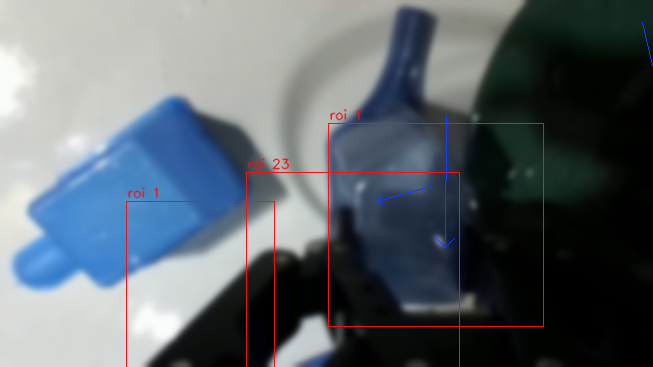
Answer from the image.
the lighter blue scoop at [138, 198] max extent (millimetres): 128
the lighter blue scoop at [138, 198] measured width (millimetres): 49
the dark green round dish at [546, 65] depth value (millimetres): 186
